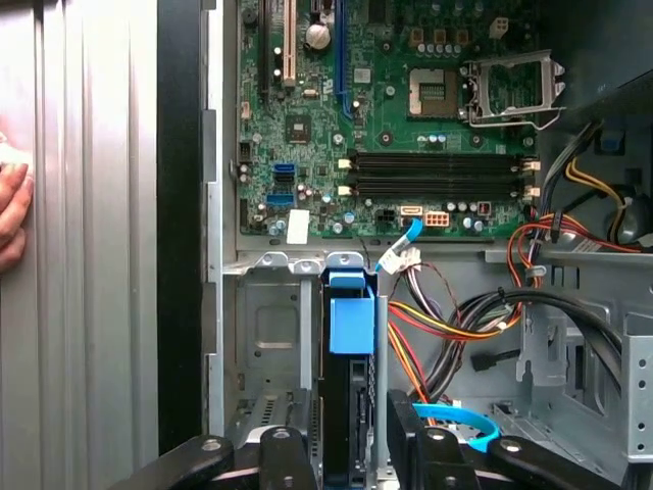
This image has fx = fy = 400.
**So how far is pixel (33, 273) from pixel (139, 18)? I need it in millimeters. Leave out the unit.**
236

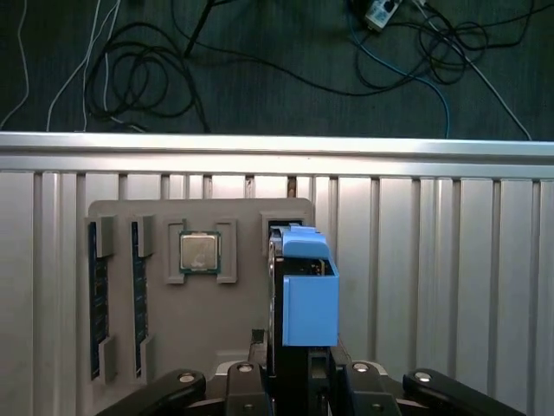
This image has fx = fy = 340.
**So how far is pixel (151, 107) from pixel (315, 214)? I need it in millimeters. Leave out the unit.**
1023

